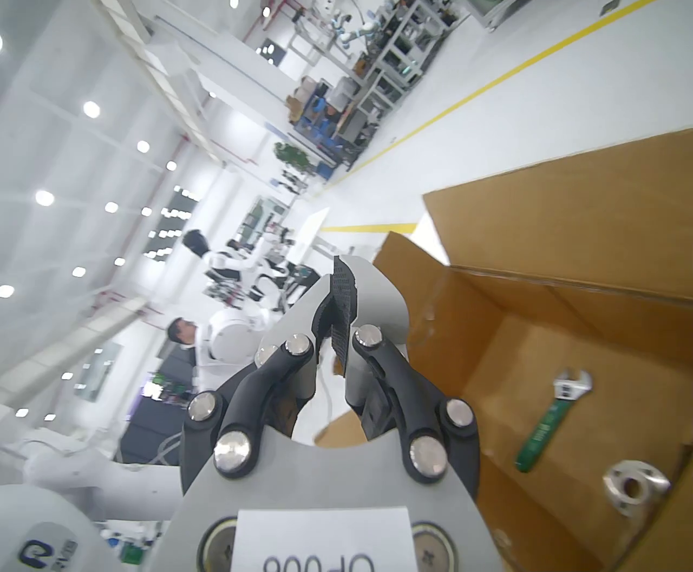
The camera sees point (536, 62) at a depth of 64.7in.
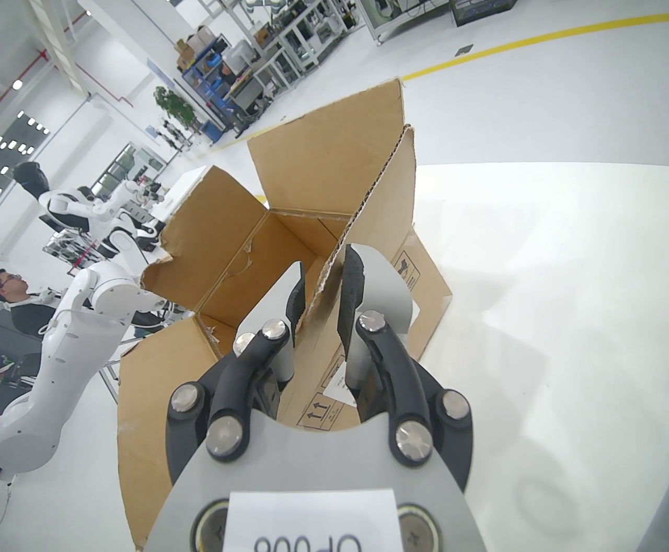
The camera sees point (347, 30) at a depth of 157.9in.
